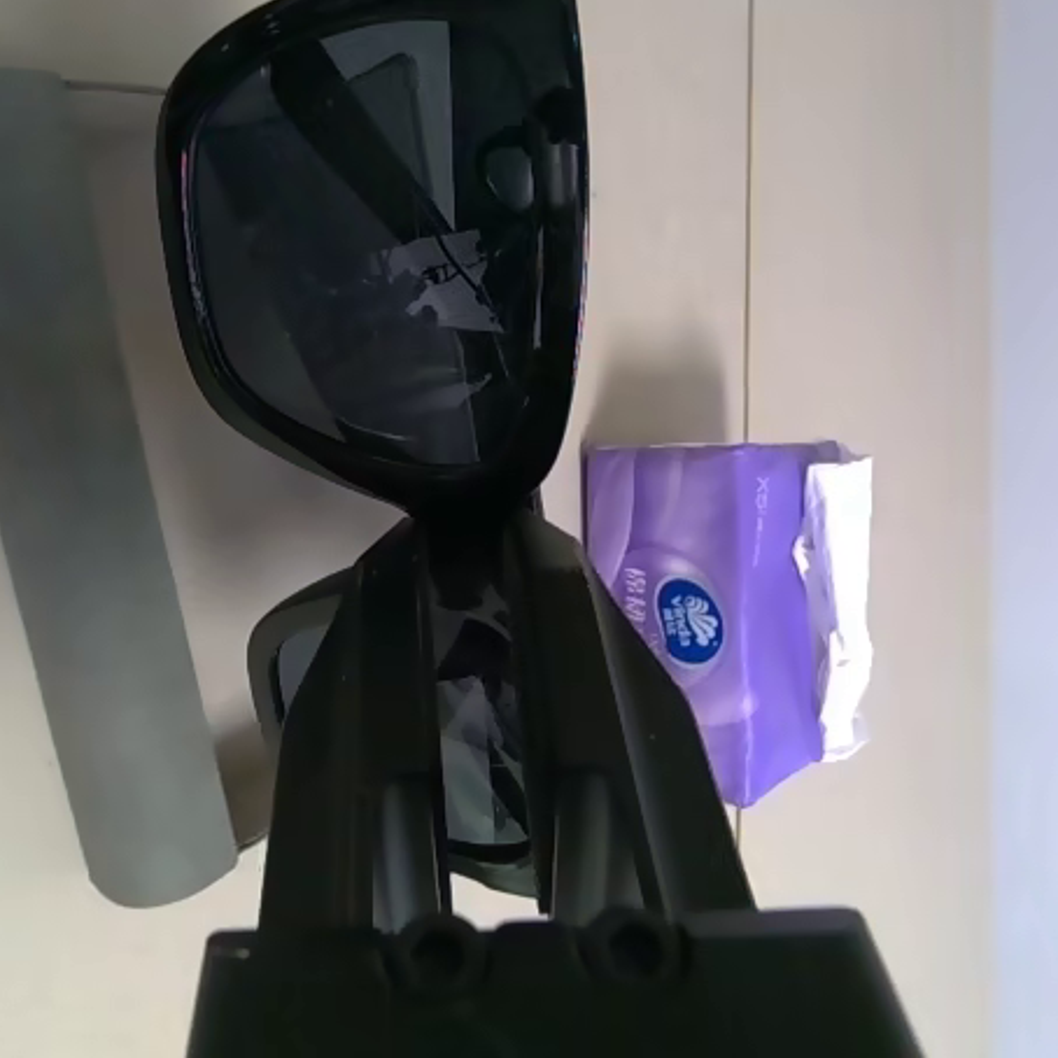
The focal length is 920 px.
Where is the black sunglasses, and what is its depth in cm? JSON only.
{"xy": [376, 241], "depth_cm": 10.8}
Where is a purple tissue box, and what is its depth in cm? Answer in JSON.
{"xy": [676, 579], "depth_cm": 30.6}
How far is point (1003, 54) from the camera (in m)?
0.881
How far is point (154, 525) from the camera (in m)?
0.176
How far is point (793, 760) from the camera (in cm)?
31.0
